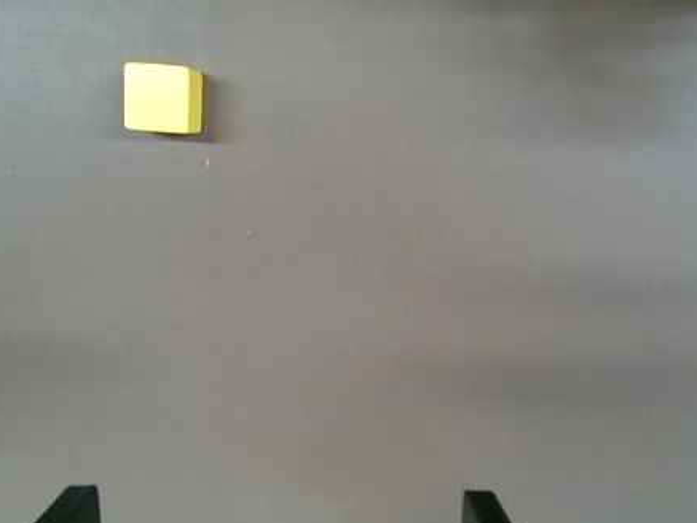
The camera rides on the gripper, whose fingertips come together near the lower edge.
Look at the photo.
In order to align with the block, should the arm translate left or right? left
In this picture, how far from the camera is the block? [m] Round it. 0.46
